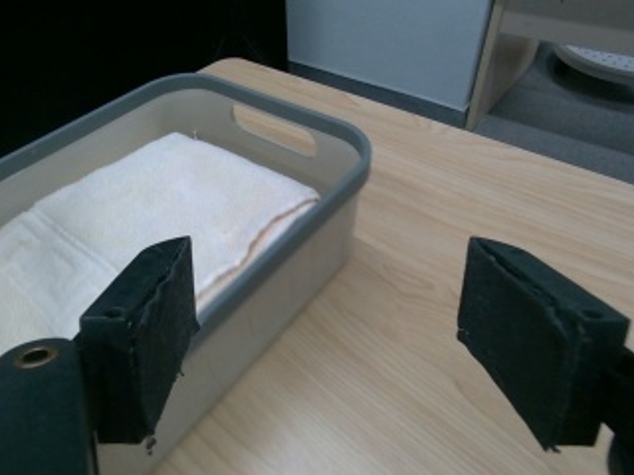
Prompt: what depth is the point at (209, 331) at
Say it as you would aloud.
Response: Eighteen centimetres.

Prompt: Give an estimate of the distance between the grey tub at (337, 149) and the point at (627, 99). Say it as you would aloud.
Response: One hundred sixty-six centimetres.

